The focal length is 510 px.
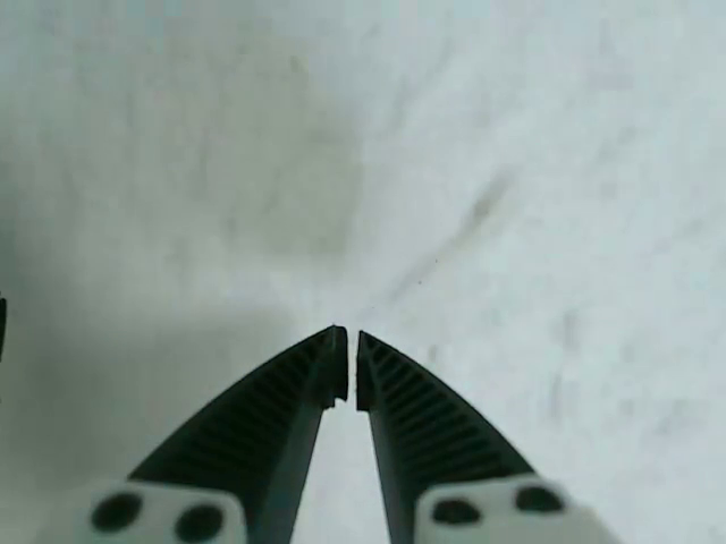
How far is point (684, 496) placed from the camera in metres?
0.162

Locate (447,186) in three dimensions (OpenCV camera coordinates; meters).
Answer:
(0.020, -0.024, 0.145)

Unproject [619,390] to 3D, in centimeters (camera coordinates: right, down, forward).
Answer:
(7.4, 3.6, 15.5)

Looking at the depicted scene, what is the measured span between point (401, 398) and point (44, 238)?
0.119 metres

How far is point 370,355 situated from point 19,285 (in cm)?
11.4

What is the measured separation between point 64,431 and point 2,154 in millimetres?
88

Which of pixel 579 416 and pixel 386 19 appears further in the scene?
pixel 579 416

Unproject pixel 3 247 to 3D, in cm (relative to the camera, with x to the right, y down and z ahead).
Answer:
(-11.1, -0.7, 15.3)

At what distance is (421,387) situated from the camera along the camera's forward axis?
0.109 metres

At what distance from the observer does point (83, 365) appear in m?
0.161

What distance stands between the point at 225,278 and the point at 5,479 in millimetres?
107

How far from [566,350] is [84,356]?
148mm

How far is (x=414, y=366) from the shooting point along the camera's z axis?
11.6 cm

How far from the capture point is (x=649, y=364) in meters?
0.153

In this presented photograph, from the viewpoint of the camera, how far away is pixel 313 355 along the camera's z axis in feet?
0.398

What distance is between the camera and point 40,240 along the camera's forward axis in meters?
0.152

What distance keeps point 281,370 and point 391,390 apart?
25 millimetres

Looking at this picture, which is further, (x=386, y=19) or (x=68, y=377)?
(x=68, y=377)

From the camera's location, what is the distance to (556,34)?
0.135 metres

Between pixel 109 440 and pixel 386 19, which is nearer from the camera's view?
pixel 386 19

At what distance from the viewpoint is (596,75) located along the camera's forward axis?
0.449 ft
